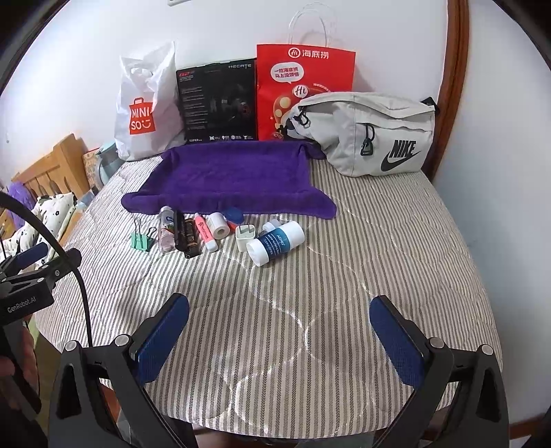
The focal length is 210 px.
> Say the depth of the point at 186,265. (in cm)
28.7 cm.
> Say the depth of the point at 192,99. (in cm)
44.1 cm.
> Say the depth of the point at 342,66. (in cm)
36.4 cm.
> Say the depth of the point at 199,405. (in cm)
16.4 cm.
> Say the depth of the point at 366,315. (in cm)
23.8 cm.
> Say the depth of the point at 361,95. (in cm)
32.6 cm.
